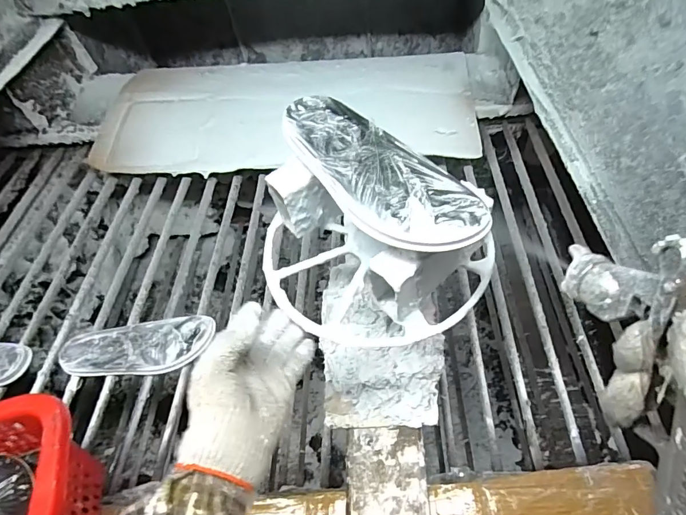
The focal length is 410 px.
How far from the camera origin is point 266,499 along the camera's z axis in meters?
0.594

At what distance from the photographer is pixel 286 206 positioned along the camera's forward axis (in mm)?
481

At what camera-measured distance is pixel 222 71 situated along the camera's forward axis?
4.292 ft

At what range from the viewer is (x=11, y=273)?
1.022 metres

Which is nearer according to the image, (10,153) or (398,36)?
(10,153)

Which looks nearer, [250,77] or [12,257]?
[12,257]

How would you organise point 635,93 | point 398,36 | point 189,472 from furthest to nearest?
point 398,36
point 635,93
point 189,472

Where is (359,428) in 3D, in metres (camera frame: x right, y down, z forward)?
(0.026, 0.246, 0.598)

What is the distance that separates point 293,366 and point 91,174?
104.2 centimetres

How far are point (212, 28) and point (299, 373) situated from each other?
1.596 meters

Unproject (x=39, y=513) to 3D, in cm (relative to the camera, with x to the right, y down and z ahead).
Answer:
(-30.7, 26.2, 45.6)

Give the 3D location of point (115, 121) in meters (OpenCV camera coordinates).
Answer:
(-0.603, -0.364, 1.178)

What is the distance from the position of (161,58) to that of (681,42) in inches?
72.08

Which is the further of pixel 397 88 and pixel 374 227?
pixel 397 88

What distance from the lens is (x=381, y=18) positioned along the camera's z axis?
158.0 centimetres

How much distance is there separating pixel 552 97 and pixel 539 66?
0.326 ft

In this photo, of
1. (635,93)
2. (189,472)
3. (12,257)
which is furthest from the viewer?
(12,257)

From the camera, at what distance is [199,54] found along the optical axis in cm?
174.8

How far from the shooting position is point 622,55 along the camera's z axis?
59.3 centimetres

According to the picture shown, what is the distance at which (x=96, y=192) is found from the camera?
1.204 metres

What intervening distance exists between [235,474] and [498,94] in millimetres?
1103

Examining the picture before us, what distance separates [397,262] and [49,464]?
439 millimetres

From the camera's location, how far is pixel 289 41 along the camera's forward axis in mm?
1672
